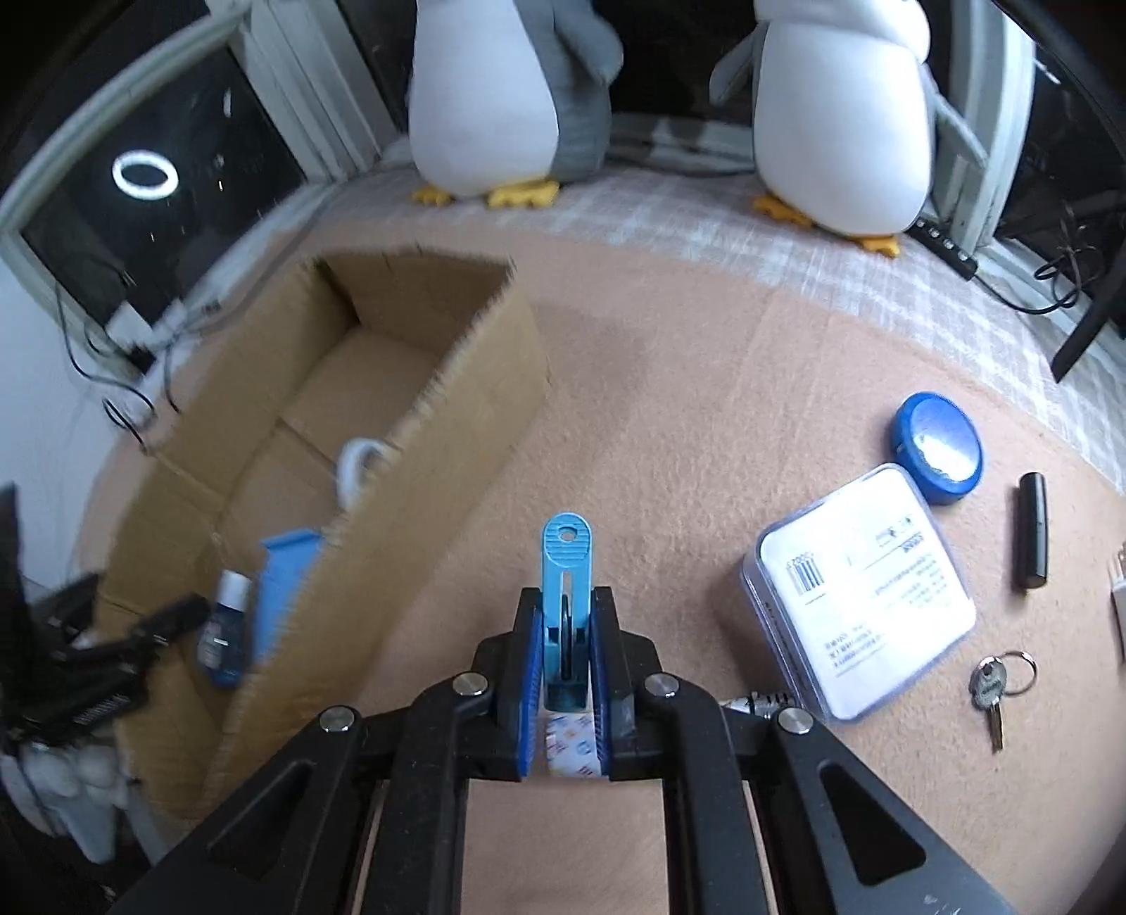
Prompt: What's the actual width across the teal clip?
Response: roughly 1.2 cm

Prompt: Out of the teal clip and the cardboard box, which one is the farther away?
Response: The cardboard box is deeper.

